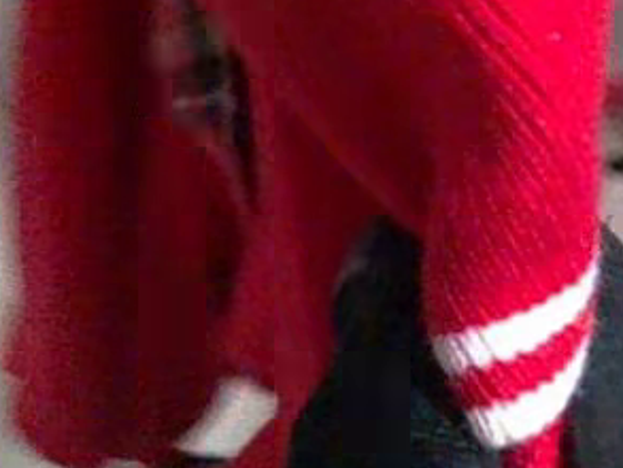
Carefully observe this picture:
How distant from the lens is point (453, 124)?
56 mm

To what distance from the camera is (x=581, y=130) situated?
0.054 m

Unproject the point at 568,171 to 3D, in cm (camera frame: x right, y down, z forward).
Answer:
(1.7, -0.4, 5.4)

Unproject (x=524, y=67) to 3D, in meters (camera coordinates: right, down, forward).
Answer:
(0.013, -0.011, 0.053)

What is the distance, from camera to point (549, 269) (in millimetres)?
55

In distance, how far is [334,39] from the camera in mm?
60

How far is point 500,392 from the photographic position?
0.187 feet

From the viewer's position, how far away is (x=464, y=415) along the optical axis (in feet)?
0.189

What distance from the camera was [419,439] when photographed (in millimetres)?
57

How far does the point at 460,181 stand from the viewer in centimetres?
5.6

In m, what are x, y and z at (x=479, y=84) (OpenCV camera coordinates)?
(0.011, -0.010, 0.054)

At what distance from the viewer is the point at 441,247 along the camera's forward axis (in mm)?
58
